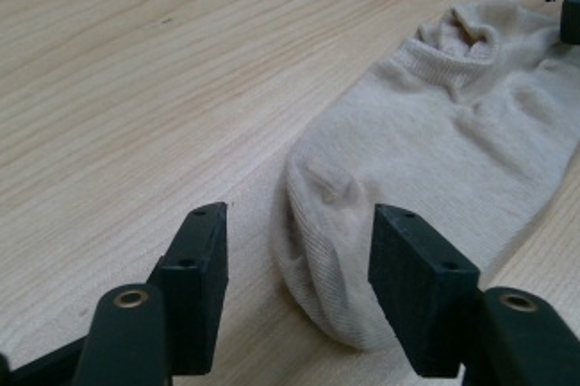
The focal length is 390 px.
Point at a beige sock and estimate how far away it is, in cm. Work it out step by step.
Pixel: (445, 140)
Edge pixels: (354, 85), (509, 251)
Apparent size = sqrt((509 - 354)^2 + (251 - 85)^2) = 227 px
Actual size ≈ 9.1 cm
Depth = focal length * actual size / apparent size = 390 * 9.1 / 227 = 15.6 cm
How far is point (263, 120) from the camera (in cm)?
16.7
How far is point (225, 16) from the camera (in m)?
0.199
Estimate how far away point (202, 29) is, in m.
0.193
